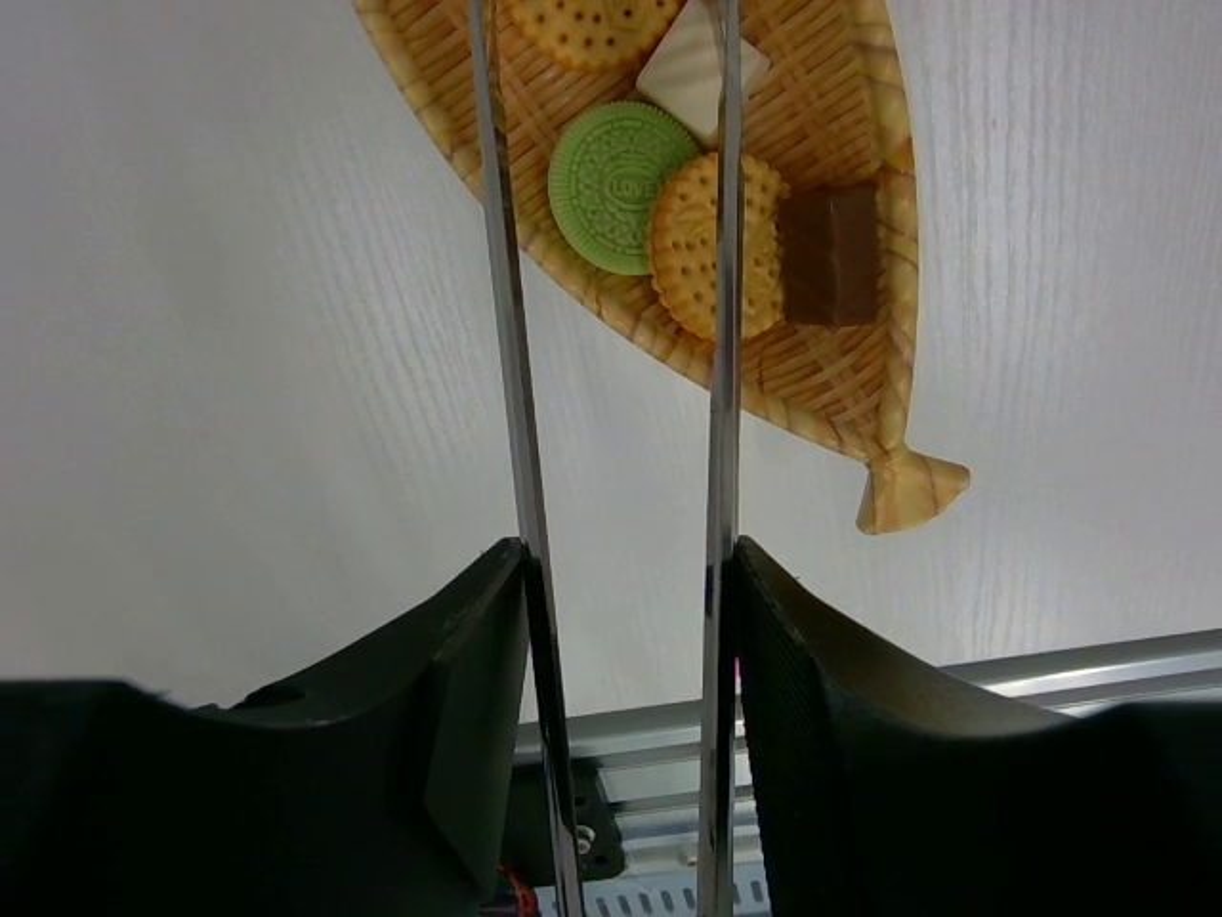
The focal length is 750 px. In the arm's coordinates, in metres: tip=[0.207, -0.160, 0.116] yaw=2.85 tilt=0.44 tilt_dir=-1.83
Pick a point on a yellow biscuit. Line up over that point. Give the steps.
Yellow biscuit: pixel (579, 33)
Spot straight below the gripper: (634, 381)
Offset right in the image ≈ -0.013 m
Offset up in the image ≈ 0.098 m
Image right, in the arm's axes = (cos(yaw), sin(yaw)) = (cos(2.85), sin(2.85)) = (-0.958, 0.287)
Image up, in the arm's axes = (-sin(yaw), cos(yaw)) = (-0.287, -0.958)
Move = offset right × image right + offset up × image up = -0.013 × (-0.958, 0.287) + 0.098 × (-0.287, -0.958) = (-0.016, -0.098) m
New position = tip + move = (0.207, -0.160) + (-0.016, -0.098) = (0.191, -0.258) m
Length of the move = √((-0.016)² + (-0.098)²) = 0.099 m
Lined up before the move (within 0.02 m)? 0.099 ≥ 0.02, so no
